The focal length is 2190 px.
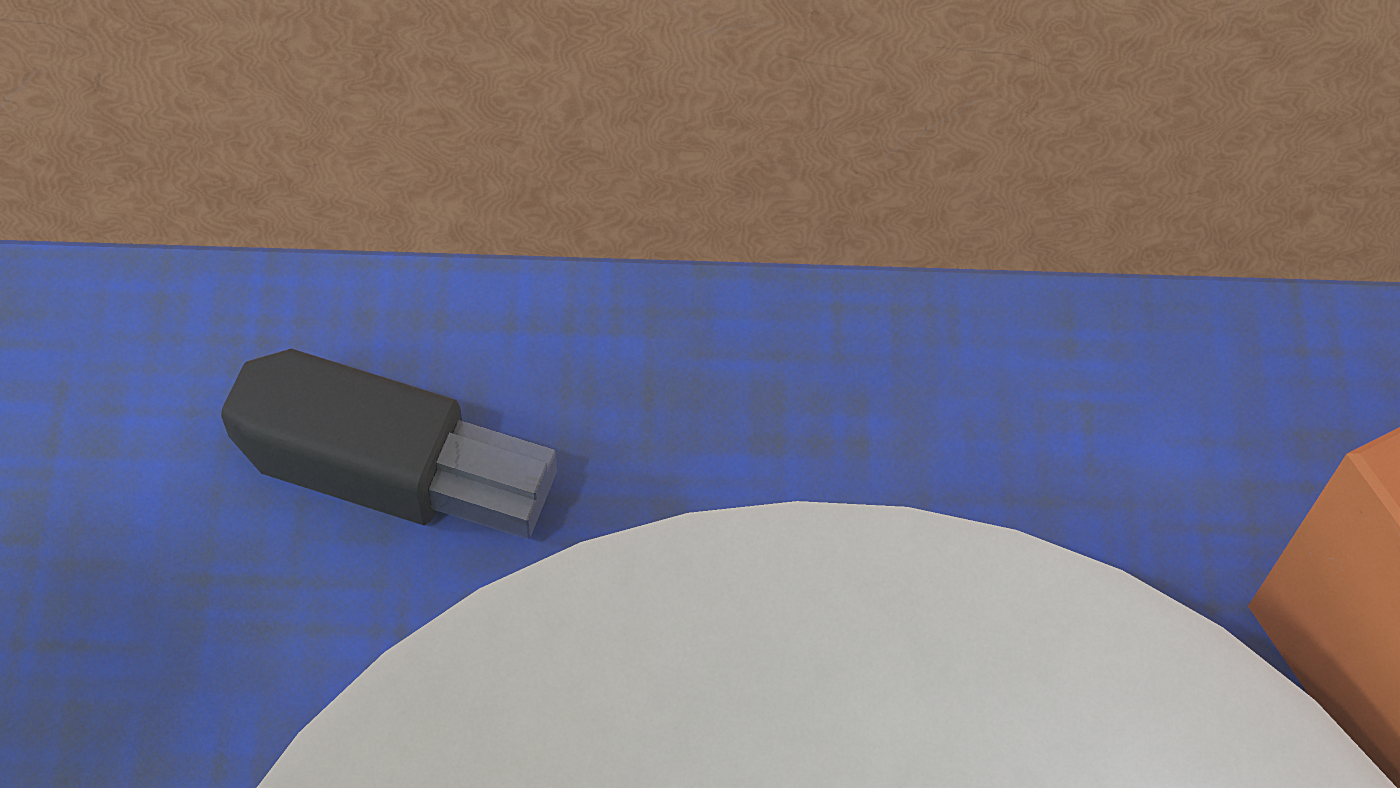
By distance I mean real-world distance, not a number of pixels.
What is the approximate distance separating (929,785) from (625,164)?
614mm

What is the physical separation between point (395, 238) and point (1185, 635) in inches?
27.09

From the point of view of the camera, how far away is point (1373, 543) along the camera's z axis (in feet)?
0.894

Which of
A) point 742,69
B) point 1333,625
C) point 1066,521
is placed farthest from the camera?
point 742,69

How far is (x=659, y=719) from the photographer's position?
0.291 metres

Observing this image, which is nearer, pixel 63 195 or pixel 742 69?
pixel 742 69

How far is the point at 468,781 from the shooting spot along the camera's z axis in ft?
0.931

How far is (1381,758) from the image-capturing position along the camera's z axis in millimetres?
294

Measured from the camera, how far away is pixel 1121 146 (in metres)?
0.869

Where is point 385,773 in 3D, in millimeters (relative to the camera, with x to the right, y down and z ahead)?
(-40, 48, 279)

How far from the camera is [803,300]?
33.5 centimetres

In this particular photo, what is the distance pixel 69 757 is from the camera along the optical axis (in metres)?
0.298

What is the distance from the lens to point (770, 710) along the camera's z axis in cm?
29.4

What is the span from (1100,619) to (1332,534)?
32 millimetres

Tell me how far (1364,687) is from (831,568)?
72 mm

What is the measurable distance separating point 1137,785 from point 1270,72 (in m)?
0.585

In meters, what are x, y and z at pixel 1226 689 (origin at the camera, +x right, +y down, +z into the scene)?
(0.069, 0.038, 0.285)

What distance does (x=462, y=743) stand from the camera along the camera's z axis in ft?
0.931

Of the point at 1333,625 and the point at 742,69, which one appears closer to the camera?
the point at 1333,625

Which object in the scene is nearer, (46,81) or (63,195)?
(46,81)

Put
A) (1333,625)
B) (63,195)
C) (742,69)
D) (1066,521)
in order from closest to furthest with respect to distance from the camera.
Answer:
(1333,625) → (1066,521) → (742,69) → (63,195)

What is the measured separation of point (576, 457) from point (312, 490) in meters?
0.039

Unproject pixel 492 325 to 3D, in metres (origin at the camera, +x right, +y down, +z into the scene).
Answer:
(-0.031, -0.010, 0.332)
